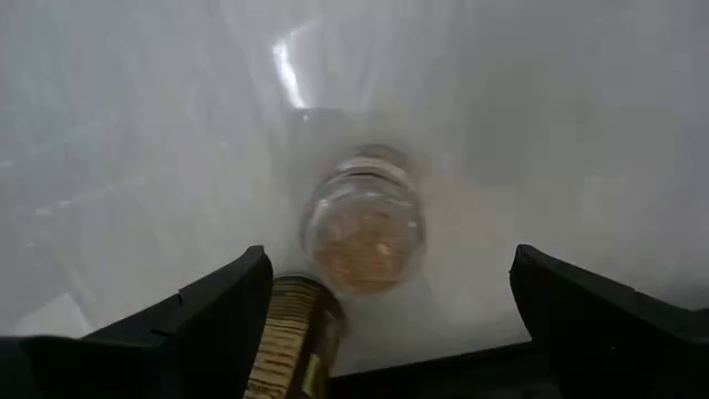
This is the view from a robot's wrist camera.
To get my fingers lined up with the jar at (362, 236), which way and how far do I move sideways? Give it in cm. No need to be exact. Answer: 1 centimeter left
